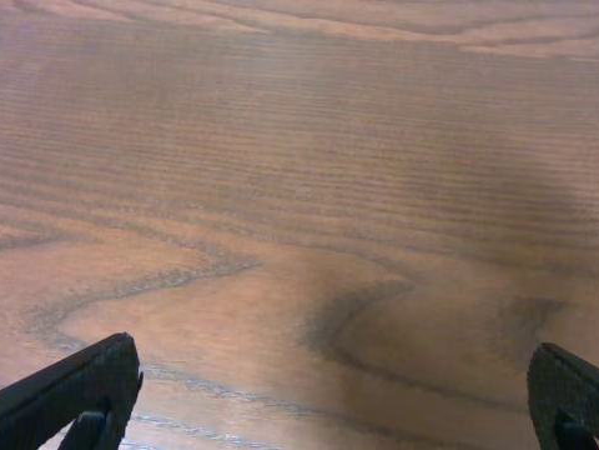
the spot at (186, 259) distance from lens:
22.4 cm
the spot at (160, 299) / the spot at (417, 195) distance:
15.1 cm
3D distance between the spot at (109, 380) and the spot at (186, 259):
14.0 cm
viewer distance to the spot at (417, 195):
23.1 cm
the spot at (160, 299) depth from viewpoint:
21.5 cm
sensor-to-spot at (548, 265) distance:
20.6 cm
nearer item, the spot at (109, 380) vs the spot at (446, 279):
the spot at (109, 380)
the spot at (21, 195) camera depth:
25.0 cm
